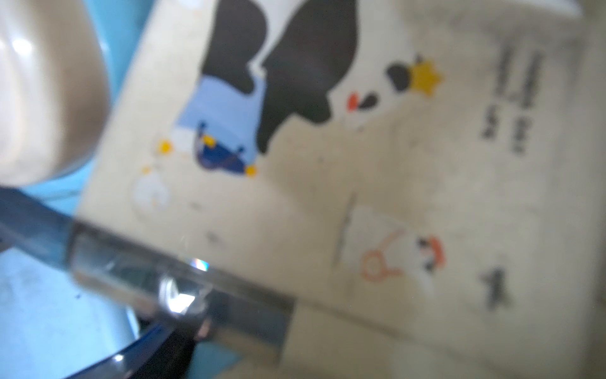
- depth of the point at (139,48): 6 cm
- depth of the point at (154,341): 7 cm
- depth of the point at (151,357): 7 cm
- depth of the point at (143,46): 6 cm
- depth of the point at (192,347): 7 cm
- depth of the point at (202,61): 6 cm
